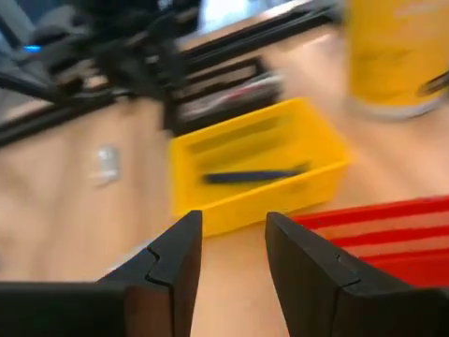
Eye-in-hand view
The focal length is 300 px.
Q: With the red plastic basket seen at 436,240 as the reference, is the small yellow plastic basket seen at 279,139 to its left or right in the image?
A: Left.
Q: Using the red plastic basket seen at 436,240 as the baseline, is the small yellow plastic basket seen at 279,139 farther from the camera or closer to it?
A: Farther.
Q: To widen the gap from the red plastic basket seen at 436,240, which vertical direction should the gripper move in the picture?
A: Up.
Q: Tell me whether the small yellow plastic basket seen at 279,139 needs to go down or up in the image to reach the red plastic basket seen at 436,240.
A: Down.
